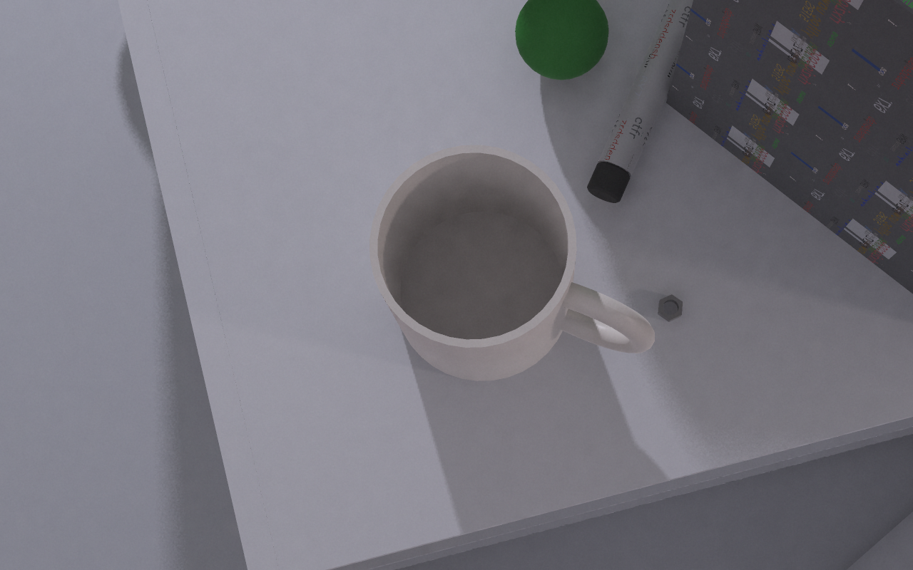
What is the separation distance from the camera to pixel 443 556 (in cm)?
91.8

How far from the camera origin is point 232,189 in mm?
680

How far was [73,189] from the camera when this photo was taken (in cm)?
98.3

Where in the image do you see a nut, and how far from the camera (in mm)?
(675, 301), 656 mm

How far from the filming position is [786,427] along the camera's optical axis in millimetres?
648

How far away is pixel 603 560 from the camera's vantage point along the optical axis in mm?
924

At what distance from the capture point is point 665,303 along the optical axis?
661 mm

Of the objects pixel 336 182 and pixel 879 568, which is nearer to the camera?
pixel 336 182

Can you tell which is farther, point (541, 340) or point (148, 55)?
point (148, 55)

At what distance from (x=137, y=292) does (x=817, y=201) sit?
0.48 metres

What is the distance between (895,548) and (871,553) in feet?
0.16

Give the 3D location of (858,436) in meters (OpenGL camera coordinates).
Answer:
(0.201, -0.076, -0.781)

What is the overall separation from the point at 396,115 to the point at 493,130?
0.141 feet

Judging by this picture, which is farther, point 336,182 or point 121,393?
point 121,393

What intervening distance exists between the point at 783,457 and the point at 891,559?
97 millimetres

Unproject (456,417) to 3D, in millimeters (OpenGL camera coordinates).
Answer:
(0, -56, -657)

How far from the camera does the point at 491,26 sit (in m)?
0.69

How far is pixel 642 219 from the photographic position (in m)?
0.67
